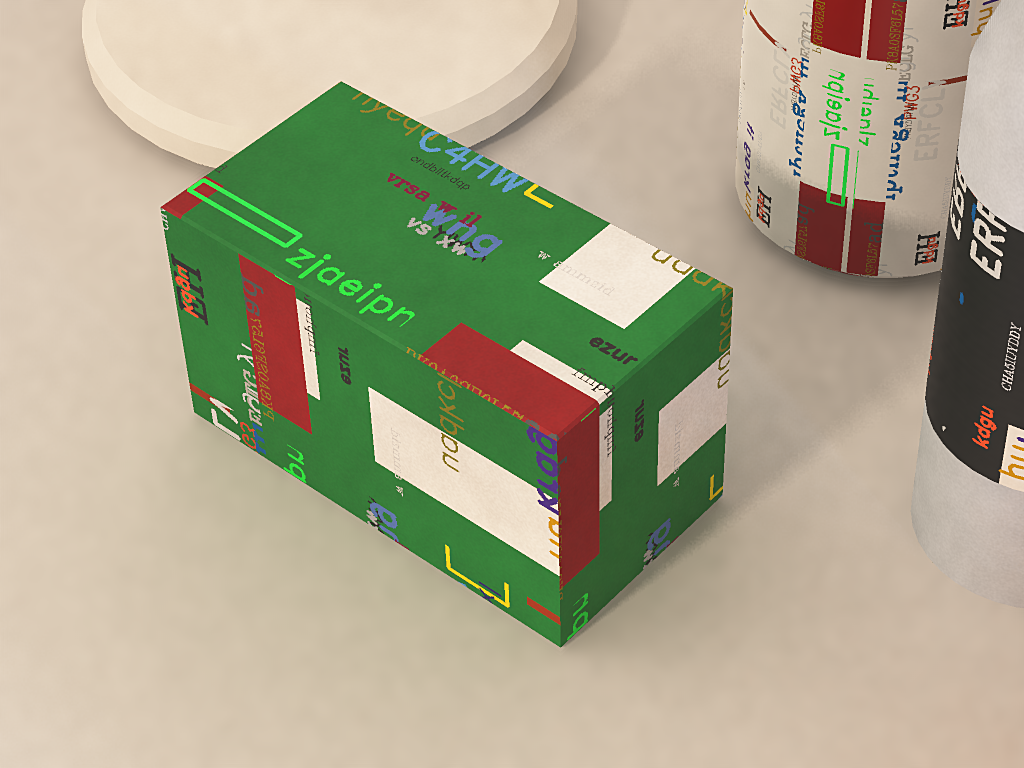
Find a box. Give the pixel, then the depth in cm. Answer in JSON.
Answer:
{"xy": [454, 355], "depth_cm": 55.5}

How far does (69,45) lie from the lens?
2.505 feet

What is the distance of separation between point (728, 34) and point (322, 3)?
126 mm

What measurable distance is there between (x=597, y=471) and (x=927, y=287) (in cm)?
15.7

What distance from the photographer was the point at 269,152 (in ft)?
1.997

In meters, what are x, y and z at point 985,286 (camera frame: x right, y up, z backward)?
(0.103, 0.021, -0.534)

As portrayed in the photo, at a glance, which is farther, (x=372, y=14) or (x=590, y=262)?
(x=372, y=14)

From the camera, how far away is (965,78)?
2.048ft

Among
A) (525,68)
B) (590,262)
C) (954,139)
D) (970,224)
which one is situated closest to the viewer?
(970,224)

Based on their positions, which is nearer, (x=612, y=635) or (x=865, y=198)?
(x=612, y=635)

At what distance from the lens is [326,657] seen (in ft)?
1.925

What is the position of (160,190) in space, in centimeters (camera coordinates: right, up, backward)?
(-10.2, 5.6, -71.2)

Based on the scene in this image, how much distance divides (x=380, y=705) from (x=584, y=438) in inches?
3.33

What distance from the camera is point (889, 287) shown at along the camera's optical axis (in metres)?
0.675

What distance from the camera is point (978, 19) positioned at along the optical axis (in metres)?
0.612

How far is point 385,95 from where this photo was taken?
0.712 metres

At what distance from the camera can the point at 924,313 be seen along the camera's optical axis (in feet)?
2.188

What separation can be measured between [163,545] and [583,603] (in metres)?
0.109
